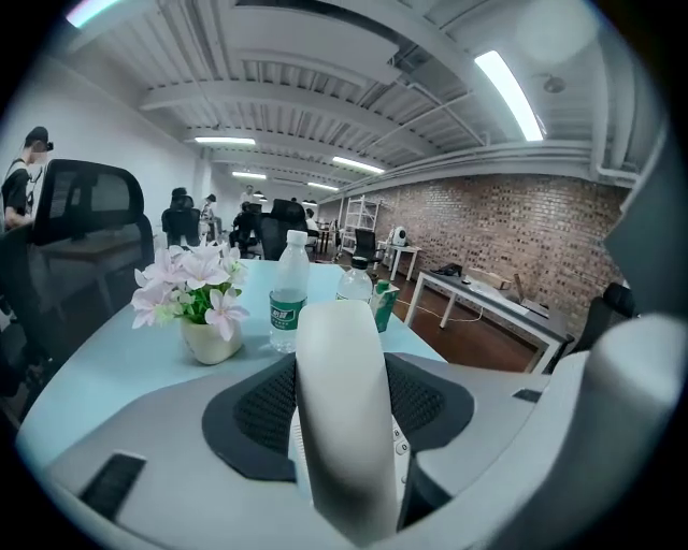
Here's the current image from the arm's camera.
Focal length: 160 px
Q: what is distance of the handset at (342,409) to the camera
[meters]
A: approximately 0.074 m
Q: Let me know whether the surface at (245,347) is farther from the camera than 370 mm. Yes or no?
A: no
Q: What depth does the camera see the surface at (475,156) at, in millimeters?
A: approximately 1852 mm
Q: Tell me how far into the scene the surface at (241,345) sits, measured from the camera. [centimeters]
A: approximately 27.2 cm
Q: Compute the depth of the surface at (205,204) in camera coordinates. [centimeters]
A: approximately 289.4 cm
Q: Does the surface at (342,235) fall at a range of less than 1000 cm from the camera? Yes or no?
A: yes
